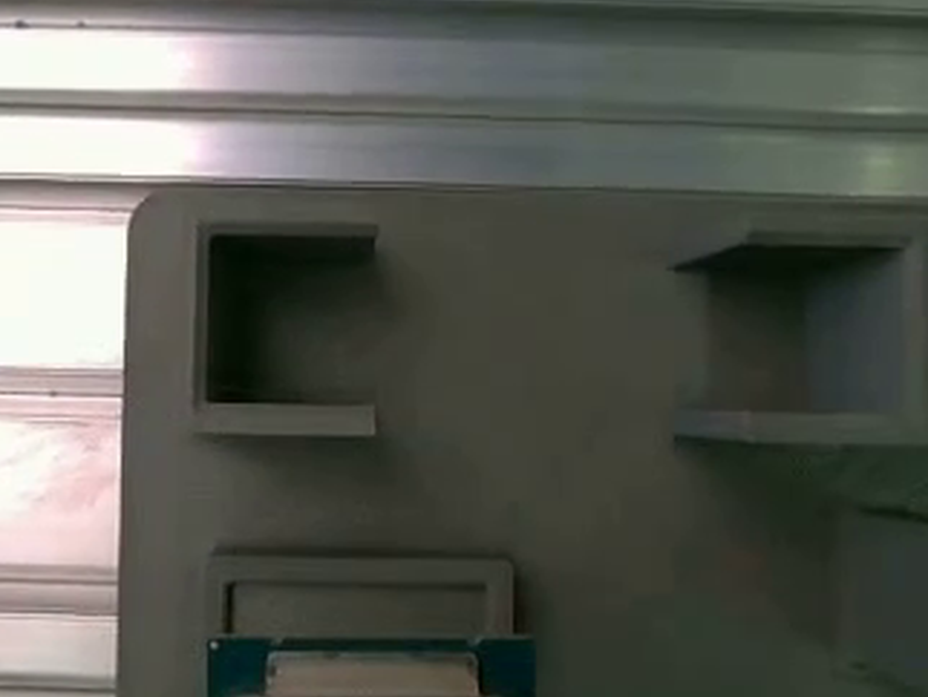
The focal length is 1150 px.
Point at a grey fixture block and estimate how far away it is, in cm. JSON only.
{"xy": [819, 309], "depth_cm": 22.0}
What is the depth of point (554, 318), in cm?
22.8
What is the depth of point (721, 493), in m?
0.226
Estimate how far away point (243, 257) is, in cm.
21.6
